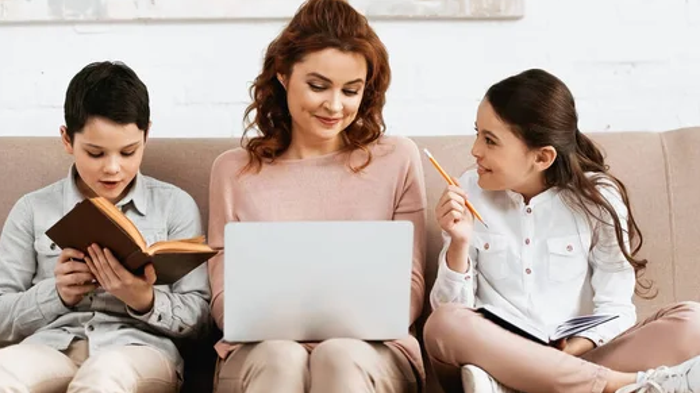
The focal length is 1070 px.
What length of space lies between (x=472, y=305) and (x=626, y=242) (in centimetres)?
38

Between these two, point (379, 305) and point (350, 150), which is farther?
point (350, 150)

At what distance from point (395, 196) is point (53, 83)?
3.43ft

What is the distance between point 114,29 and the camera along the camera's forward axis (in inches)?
112

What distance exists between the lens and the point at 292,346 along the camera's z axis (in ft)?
6.49

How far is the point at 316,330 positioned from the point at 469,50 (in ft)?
3.84

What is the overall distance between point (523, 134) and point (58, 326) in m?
1.08

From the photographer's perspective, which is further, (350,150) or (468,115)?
(468,115)

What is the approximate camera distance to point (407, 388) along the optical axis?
211 centimetres

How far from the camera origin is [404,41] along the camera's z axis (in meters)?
2.88

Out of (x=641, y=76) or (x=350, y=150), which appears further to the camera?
(x=641, y=76)

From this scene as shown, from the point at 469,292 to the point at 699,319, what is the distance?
460 mm

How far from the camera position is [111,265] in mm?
2080

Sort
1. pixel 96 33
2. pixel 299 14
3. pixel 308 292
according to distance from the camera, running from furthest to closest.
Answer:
pixel 96 33, pixel 299 14, pixel 308 292

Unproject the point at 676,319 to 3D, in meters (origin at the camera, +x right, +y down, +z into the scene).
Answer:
(0.63, 0.24, 2.07)

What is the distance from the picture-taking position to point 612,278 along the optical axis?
7.52 feet

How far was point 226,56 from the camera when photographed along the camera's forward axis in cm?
286

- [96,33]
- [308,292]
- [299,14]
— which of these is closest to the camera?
[308,292]

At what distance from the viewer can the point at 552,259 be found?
2.34m

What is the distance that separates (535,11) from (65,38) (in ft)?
4.17

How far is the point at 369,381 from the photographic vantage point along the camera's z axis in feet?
6.41

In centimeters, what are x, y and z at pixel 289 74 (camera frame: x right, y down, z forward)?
(-13, -27, 236)

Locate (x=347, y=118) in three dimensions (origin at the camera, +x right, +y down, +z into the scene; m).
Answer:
(0.00, -0.17, 2.33)
